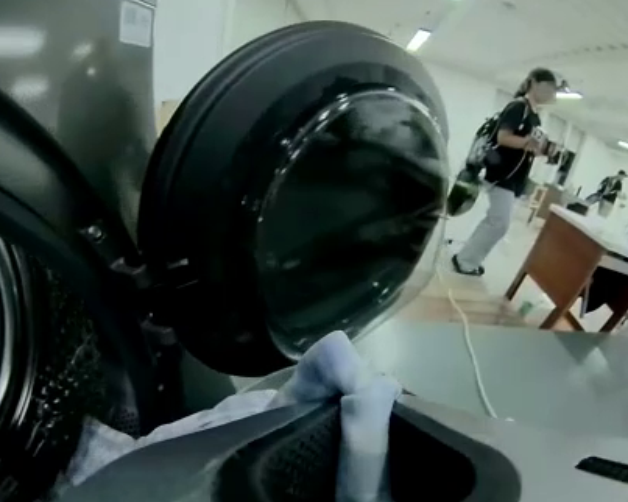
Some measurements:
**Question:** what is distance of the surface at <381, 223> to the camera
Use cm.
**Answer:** I'd say 27.7 cm.

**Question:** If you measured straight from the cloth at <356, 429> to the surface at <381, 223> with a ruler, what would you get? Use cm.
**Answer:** Roughly 23.6 cm.

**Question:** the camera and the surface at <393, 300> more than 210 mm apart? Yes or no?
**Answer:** yes

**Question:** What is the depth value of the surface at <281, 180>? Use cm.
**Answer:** Roughly 17.0 cm from the viewpoint.

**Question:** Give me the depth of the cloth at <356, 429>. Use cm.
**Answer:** Maybe 7.6 cm.

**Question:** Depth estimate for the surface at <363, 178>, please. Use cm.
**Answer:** Maybe 22.6 cm.

